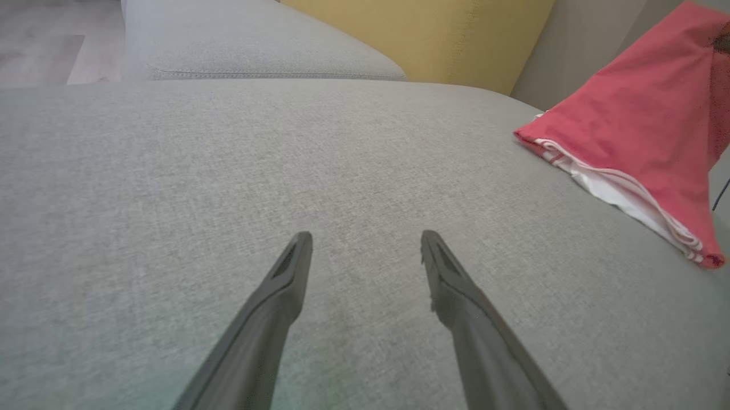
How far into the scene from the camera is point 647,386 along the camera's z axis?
0.427 ft

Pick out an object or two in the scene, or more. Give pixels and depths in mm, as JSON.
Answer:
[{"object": "garment", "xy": [639, 131], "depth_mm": 255}]

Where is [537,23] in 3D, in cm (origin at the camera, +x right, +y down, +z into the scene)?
(43.3, -49.0, 67.8)

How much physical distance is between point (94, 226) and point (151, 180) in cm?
3.5

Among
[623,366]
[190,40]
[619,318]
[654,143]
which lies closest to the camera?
[623,366]

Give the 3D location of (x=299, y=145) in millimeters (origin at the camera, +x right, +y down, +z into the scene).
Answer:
(-45, -50, 192)

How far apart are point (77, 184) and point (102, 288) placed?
0.068 meters

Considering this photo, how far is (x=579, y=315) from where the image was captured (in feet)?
0.482

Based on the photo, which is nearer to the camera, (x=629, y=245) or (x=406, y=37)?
(x=629, y=245)

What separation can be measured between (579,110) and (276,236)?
1.097 ft

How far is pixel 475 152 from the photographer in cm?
24.8

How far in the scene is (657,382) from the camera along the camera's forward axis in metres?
0.133

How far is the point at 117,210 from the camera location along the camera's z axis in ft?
0.402

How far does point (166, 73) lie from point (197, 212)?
0.417m

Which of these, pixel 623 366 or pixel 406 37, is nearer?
pixel 623 366

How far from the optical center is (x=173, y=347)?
9.1cm

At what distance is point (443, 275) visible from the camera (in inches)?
3.27

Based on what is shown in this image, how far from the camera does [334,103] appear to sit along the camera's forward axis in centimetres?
26.8
